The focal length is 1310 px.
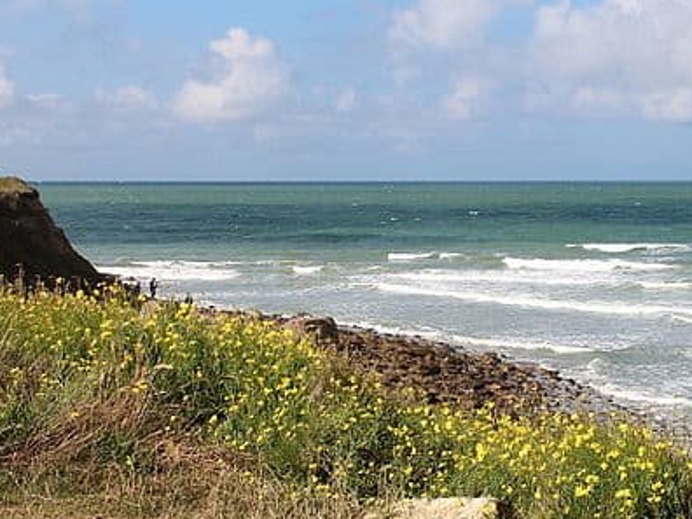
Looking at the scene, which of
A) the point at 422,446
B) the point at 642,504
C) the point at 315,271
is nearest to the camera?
the point at 642,504

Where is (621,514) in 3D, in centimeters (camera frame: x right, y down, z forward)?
(177, 164, 827)

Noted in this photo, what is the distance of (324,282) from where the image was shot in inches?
1797

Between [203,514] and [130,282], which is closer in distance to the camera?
[203,514]

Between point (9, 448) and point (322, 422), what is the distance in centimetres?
240

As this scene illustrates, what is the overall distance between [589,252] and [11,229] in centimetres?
4049

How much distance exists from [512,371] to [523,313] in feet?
36.9

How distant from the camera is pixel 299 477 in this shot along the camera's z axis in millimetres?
10099

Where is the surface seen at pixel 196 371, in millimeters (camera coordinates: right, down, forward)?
(-1322, 999, 11840)

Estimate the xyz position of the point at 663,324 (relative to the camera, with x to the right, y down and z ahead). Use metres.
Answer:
(7.58, 1.54, 30.81)

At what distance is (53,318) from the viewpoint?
42.1ft

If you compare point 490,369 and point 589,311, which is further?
point 589,311

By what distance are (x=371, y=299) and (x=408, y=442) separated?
27.9m

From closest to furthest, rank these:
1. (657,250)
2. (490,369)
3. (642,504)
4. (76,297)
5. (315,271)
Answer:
(642,504) < (76,297) < (490,369) < (315,271) < (657,250)

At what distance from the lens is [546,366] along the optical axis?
24.3 m

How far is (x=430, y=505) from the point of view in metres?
9.08

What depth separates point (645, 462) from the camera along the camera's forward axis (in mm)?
8767

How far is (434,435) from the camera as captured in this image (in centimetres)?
1089

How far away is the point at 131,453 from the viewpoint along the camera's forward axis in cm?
1054

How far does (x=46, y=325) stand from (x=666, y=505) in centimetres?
634

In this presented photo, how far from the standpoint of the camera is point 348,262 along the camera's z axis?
5588 cm

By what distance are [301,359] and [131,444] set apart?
2509 millimetres

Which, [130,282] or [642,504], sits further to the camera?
[130,282]
